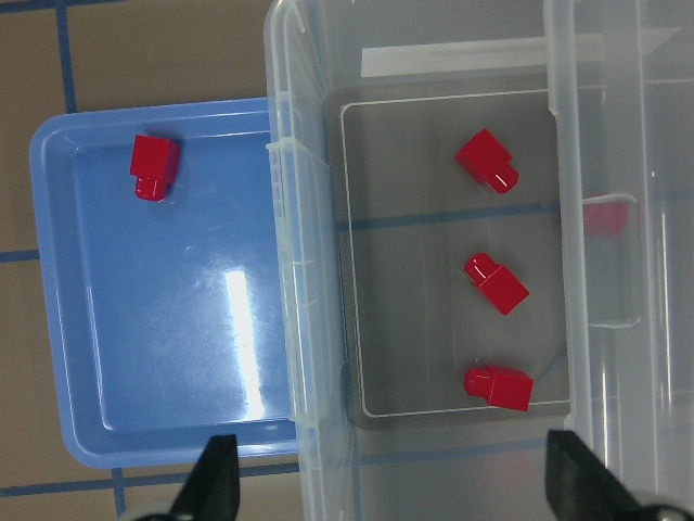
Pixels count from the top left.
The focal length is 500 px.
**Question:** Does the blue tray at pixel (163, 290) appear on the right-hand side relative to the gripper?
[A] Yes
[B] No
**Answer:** B

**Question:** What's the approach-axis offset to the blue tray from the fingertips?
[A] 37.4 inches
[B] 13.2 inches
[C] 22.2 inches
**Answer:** B

